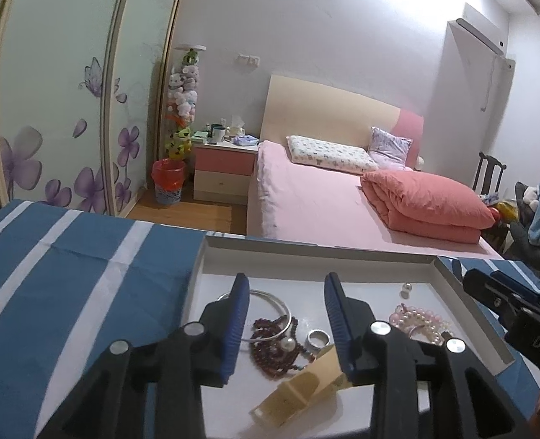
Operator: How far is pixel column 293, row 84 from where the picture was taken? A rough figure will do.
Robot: 6 ft.
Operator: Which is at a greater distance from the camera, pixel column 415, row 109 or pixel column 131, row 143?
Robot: Pixel column 415, row 109.
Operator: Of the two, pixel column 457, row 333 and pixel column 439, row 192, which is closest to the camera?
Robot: Pixel column 457, row 333.
